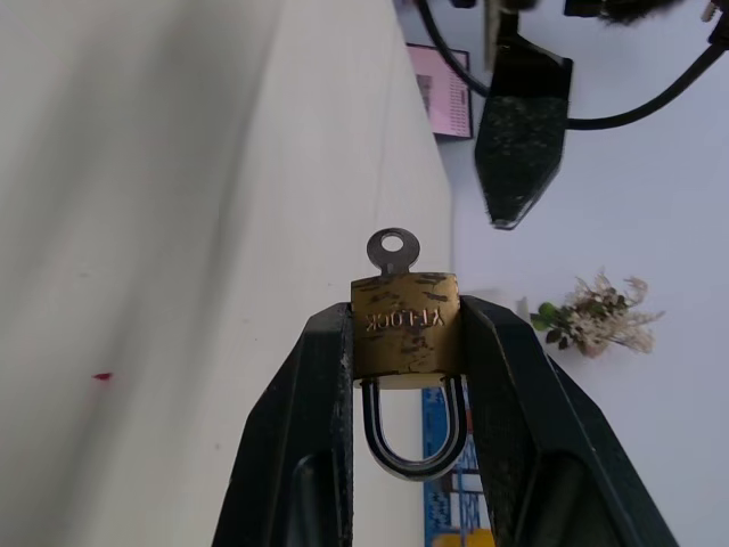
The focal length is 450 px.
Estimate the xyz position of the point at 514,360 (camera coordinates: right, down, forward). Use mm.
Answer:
(24, 14, 70)

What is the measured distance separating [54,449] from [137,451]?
32 mm

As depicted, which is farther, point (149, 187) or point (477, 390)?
point (149, 187)

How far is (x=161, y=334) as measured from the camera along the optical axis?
0.182 m

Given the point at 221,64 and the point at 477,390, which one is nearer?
the point at 477,390

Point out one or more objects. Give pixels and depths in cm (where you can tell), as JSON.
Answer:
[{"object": "brass padlock", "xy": [404, 325], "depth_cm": 9.3}, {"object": "key", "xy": [393, 250]}]

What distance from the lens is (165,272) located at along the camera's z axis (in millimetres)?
189

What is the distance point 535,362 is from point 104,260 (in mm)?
153

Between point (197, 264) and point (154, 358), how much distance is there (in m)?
0.049

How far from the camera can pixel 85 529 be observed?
0.469 feet

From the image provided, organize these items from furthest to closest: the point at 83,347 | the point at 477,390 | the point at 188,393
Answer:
the point at 188,393
the point at 83,347
the point at 477,390

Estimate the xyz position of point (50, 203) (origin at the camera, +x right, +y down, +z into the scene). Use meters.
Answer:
(-0.102, -0.023, 0.146)

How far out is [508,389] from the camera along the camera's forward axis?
6.8 cm

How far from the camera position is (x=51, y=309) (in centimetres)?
14.2

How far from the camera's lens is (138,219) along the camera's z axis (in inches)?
7.03

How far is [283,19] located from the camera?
0.314 metres

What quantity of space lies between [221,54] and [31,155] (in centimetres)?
13.3

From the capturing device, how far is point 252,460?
61 mm
